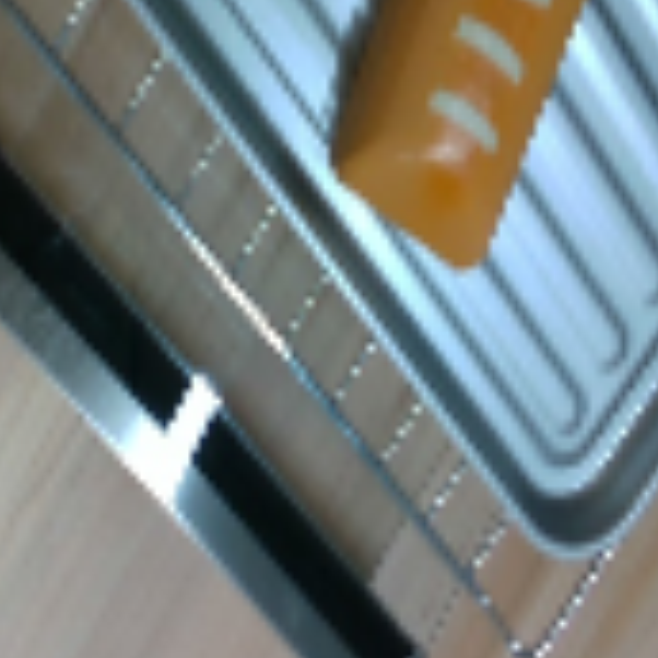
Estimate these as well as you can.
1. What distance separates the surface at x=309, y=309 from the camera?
345 millimetres
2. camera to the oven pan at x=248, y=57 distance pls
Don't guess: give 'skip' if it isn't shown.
265 millimetres
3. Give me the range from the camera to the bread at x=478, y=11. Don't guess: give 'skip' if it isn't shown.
251 millimetres
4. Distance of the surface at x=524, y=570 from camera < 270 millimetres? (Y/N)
N
